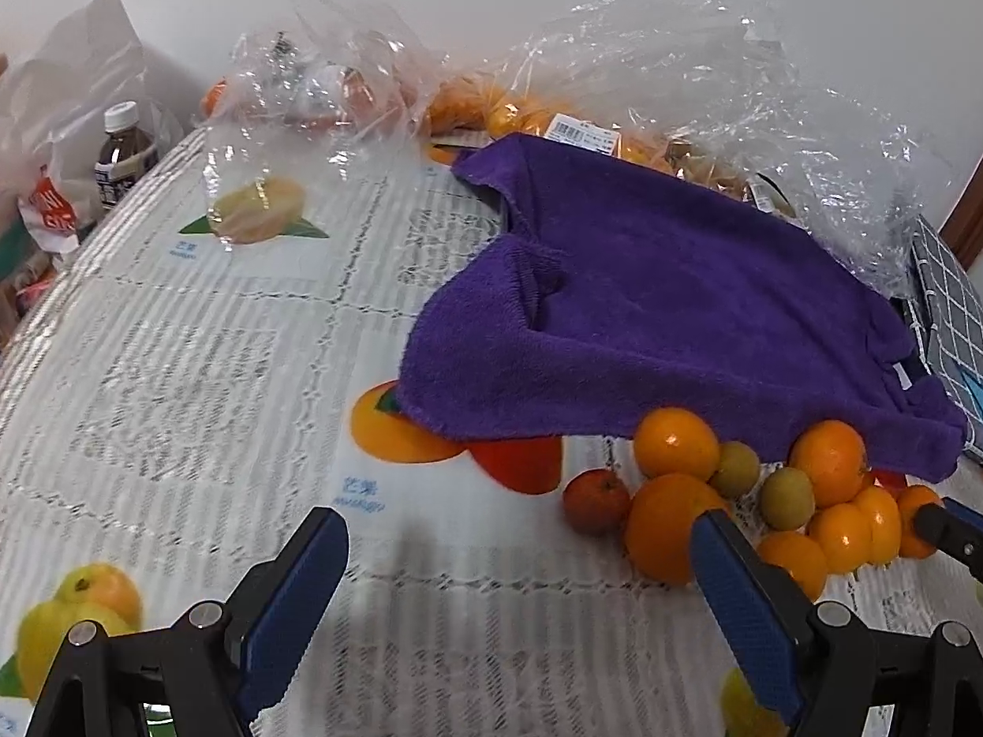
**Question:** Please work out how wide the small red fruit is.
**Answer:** Around 0.025 m

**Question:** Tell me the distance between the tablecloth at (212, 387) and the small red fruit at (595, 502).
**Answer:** Around 0.154 m

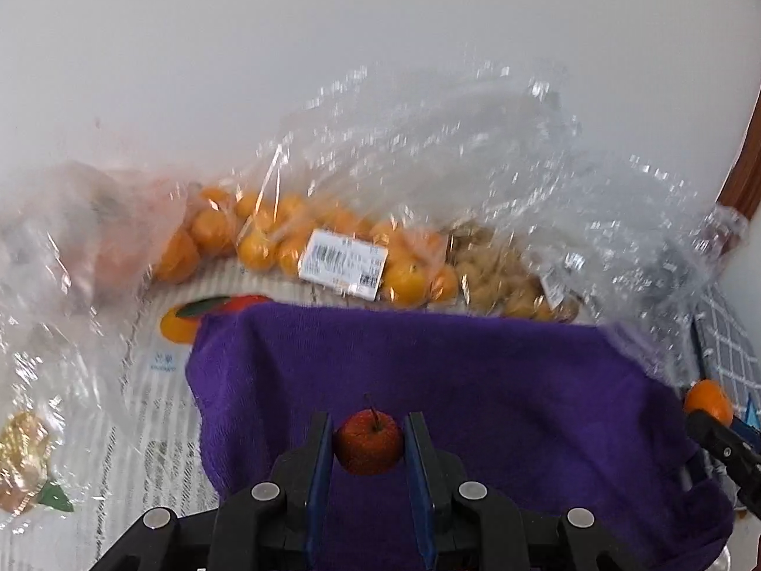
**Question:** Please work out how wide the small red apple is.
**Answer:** Around 0.024 m

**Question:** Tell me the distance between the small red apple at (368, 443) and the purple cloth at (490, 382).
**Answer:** Around 0.144 m

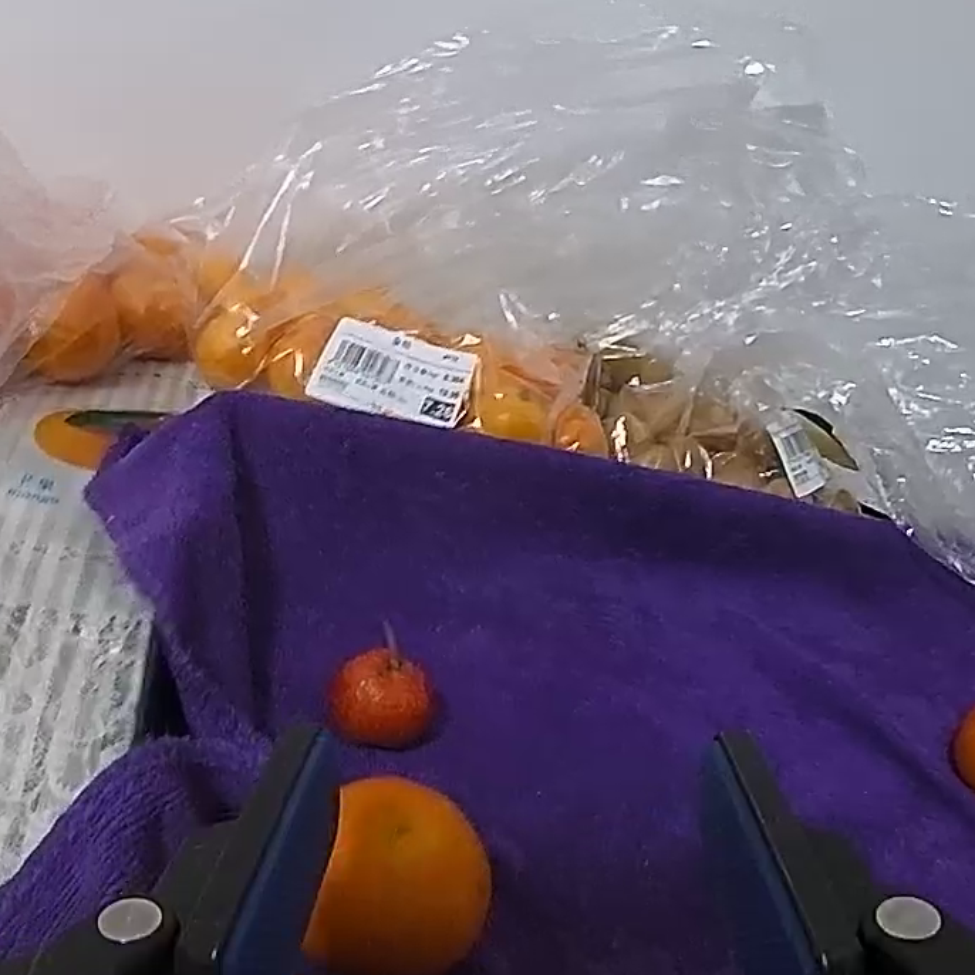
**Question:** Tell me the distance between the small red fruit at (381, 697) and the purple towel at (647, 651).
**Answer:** Around 0.102 m

